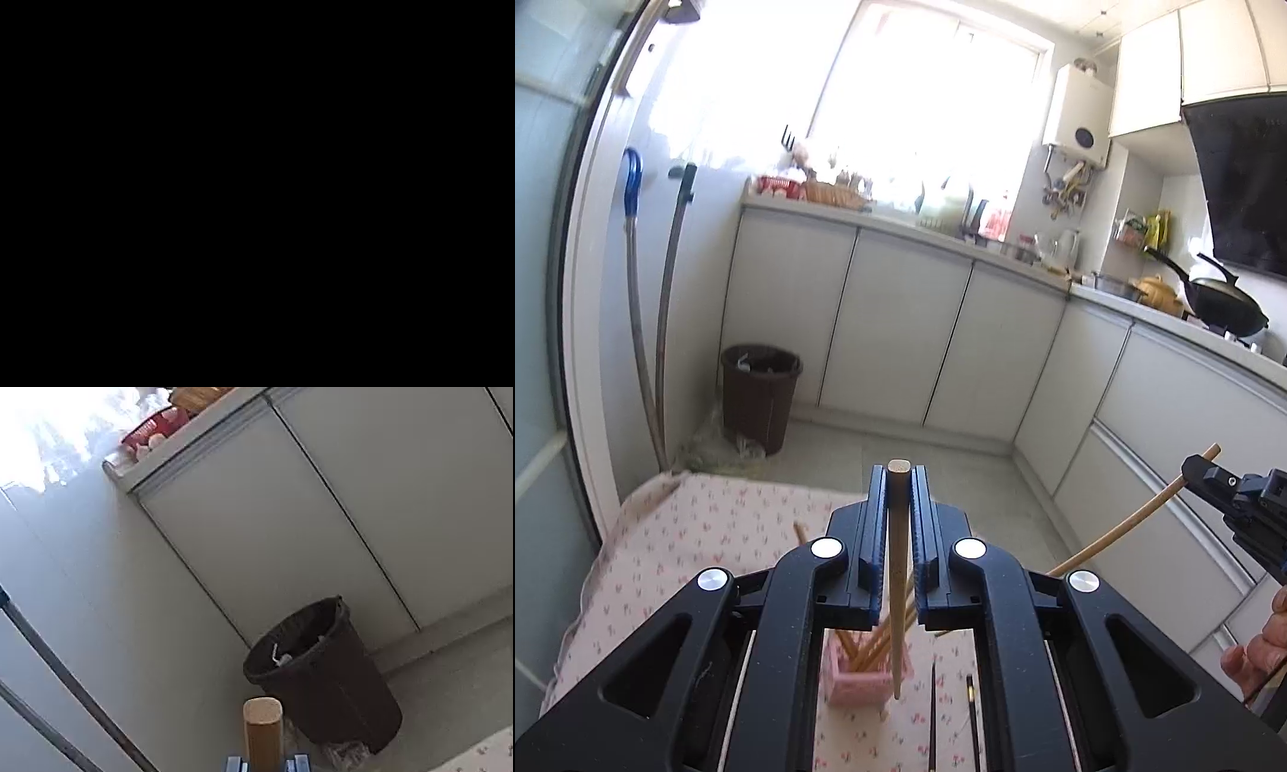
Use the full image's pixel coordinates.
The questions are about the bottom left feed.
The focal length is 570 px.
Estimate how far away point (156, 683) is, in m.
1.101
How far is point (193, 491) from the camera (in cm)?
125.8
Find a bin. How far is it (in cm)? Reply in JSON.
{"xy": [320, 684], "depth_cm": 110.8}
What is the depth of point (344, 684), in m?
1.122
